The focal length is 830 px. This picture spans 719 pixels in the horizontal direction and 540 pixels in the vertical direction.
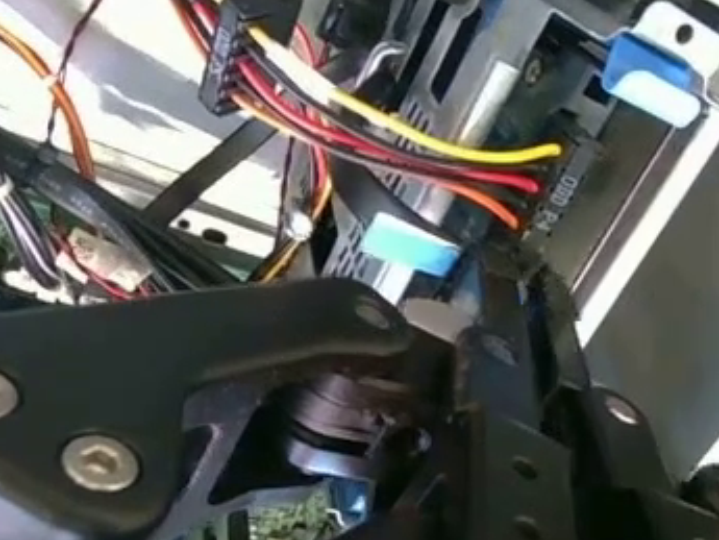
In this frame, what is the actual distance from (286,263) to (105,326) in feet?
0.53

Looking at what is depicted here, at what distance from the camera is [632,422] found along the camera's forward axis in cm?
11.6

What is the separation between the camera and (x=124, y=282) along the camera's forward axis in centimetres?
24.1

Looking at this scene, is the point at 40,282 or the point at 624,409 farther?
the point at 40,282

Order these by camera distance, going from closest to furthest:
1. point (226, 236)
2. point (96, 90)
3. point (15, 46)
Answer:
point (15, 46)
point (96, 90)
point (226, 236)

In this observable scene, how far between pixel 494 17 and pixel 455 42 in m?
0.02

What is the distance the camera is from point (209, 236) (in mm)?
311

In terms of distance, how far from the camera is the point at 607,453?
0.347 ft

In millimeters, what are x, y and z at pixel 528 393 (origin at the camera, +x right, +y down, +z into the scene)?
(23, 17, 111)

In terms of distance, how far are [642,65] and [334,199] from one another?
0.337 feet

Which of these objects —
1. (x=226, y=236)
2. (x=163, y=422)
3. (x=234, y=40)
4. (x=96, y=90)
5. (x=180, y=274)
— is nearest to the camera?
(x=163, y=422)

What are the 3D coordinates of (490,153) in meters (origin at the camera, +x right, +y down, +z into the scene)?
(0.023, -0.020, 0.145)

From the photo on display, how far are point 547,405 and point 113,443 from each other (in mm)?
70

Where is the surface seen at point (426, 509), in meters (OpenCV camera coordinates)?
(0.007, 0.026, 0.088)

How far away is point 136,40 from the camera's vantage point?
28.3 centimetres

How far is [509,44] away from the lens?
151 millimetres

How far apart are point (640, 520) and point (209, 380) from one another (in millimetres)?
51

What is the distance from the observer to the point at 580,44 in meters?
0.15

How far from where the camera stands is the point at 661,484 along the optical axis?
0.339 ft

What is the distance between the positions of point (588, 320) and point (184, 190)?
0.461ft

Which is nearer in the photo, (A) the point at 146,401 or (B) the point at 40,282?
(A) the point at 146,401

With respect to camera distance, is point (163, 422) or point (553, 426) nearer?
point (163, 422)

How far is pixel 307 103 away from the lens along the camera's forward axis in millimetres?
154
